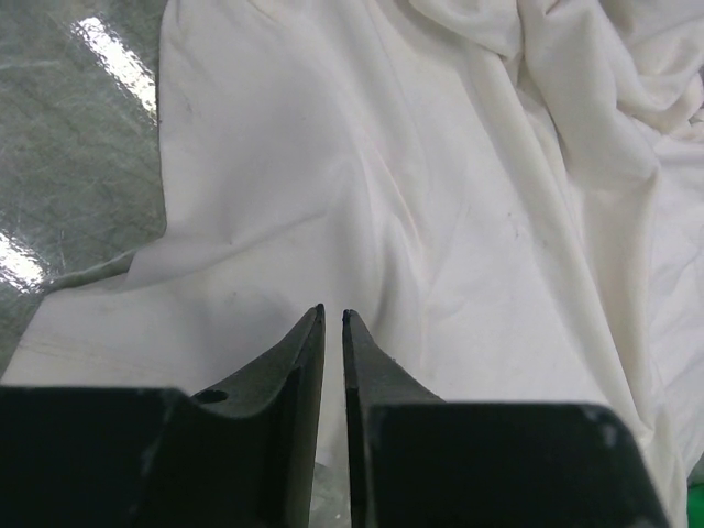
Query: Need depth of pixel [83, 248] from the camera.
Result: around 156 millimetres
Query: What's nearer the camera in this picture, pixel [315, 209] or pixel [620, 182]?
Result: pixel [315, 209]
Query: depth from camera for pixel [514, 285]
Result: around 267 millimetres
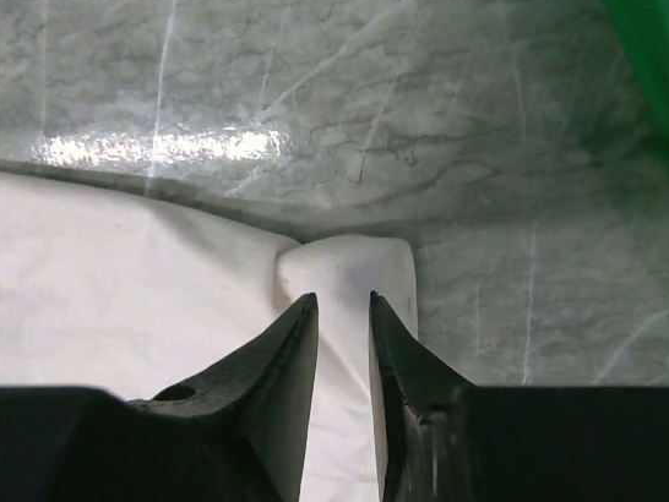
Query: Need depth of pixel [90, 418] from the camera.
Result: around 38 millimetres
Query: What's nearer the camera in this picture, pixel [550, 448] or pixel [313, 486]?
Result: pixel [550, 448]
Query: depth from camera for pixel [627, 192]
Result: around 177 millimetres
